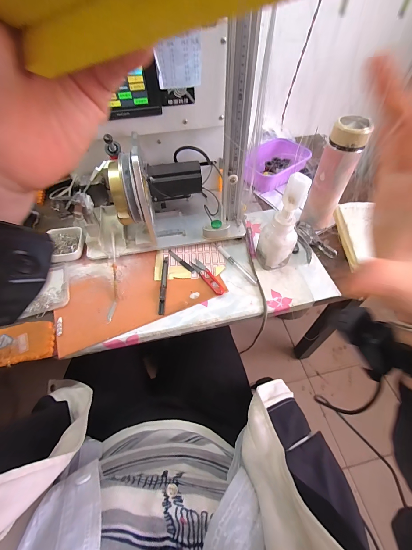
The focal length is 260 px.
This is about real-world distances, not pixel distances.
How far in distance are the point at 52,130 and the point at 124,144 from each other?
16.31 inches

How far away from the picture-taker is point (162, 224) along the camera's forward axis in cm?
59.2

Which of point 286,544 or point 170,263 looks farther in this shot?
point 170,263

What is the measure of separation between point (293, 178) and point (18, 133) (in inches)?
14.67

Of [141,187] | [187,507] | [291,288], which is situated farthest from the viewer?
[291,288]

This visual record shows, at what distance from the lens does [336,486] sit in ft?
1.20

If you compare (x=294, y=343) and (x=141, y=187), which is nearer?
(x=141, y=187)

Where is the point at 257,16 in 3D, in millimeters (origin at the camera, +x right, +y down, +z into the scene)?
(65, -326, 325)

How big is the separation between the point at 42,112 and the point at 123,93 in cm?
39.4

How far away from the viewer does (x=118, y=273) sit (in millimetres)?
534

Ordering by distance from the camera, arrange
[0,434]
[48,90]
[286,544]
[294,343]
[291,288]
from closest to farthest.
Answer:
[48,90] < [286,544] < [0,434] < [291,288] < [294,343]

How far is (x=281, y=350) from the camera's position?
3.680ft

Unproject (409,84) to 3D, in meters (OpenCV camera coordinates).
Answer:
(0.626, -0.585, 0.790)

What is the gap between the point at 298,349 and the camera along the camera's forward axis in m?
1.09

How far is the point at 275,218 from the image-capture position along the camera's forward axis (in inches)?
17.89

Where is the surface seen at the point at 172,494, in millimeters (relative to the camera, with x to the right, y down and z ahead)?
(-30, 194, 227)

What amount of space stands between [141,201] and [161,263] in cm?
14.6

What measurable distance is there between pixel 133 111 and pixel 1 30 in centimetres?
42.3

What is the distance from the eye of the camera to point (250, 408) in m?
0.39

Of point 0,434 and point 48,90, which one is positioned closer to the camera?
point 48,90

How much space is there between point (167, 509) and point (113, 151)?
0.50m

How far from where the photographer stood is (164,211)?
0.63 meters

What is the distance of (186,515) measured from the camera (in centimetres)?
21.5
